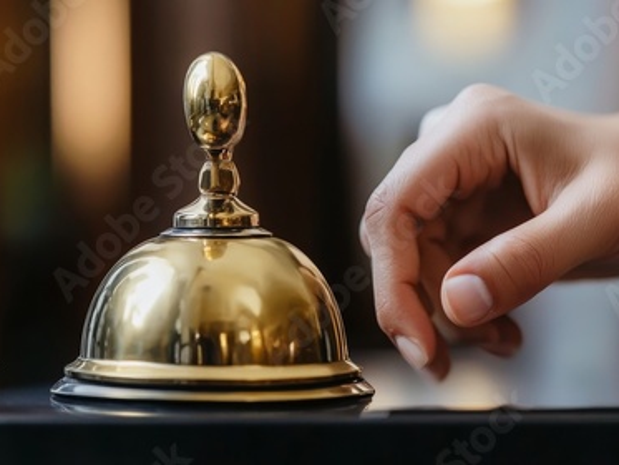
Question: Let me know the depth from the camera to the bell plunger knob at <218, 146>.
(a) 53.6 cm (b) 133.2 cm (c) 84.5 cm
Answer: (a)

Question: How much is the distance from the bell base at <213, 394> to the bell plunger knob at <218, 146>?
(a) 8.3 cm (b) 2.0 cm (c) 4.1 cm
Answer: (a)

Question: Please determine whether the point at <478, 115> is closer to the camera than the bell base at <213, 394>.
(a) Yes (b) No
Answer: (b)

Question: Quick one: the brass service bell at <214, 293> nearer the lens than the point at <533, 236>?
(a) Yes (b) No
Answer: (a)

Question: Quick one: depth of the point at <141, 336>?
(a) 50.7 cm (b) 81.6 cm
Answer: (a)

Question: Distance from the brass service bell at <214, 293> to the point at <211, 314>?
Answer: 0.7 cm

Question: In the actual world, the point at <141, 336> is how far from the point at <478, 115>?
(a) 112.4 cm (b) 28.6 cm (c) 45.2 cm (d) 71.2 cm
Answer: (b)

